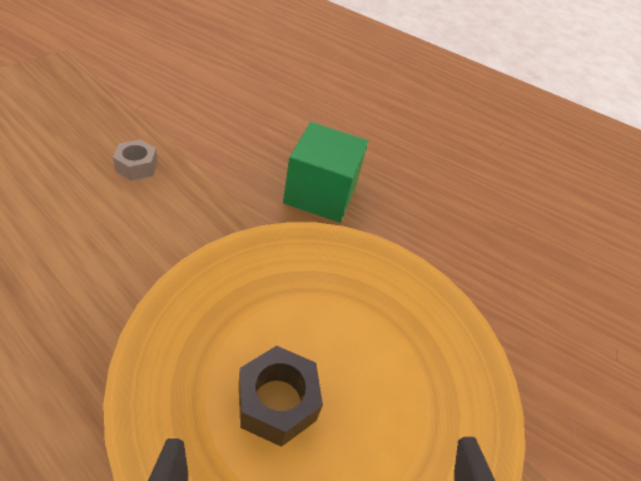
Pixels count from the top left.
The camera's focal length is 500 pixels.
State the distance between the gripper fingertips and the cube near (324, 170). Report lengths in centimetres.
approx. 22.1 centimetres
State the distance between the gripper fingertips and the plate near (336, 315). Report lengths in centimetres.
approx. 16.9 centimetres
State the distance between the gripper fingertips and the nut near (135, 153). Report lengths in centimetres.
approx. 29.0 centimetres
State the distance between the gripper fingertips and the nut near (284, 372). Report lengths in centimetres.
approx. 12.9 centimetres
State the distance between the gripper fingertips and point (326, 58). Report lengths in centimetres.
approx. 44.2 centimetres
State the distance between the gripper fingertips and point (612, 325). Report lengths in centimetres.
approx. 28.2 centimetres
